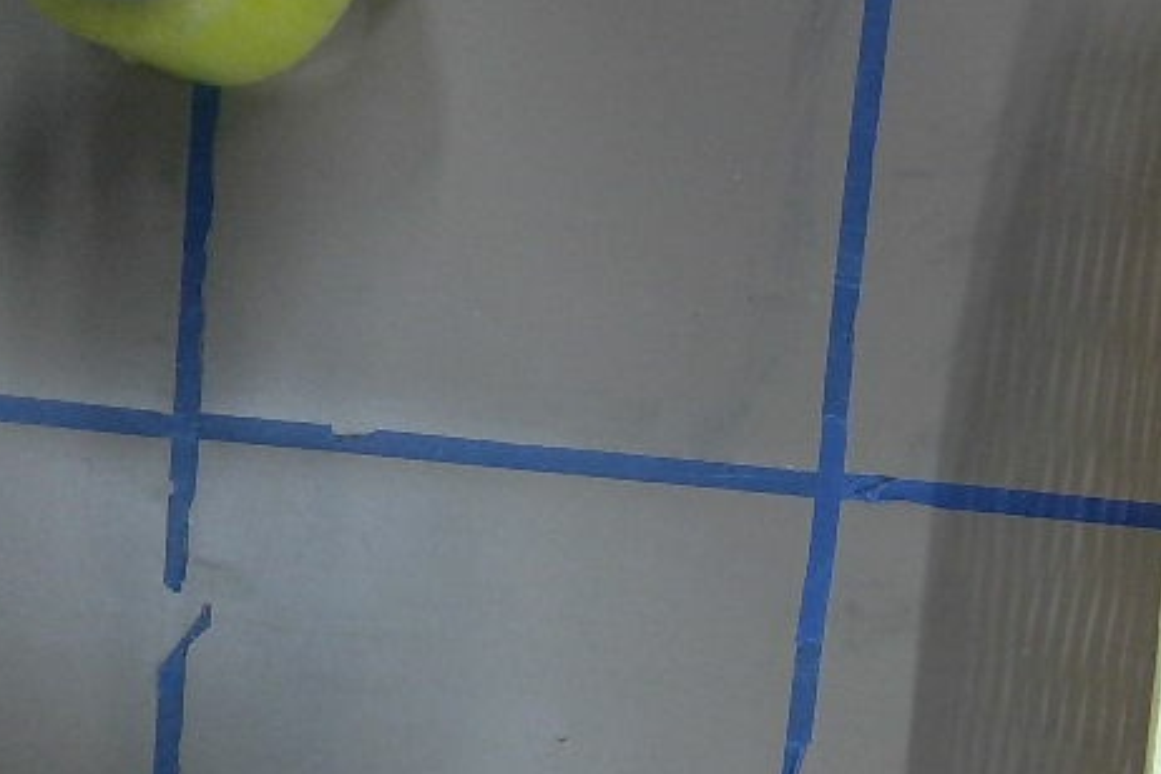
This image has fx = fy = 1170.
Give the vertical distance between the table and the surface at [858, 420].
It's 0.0 inches up.
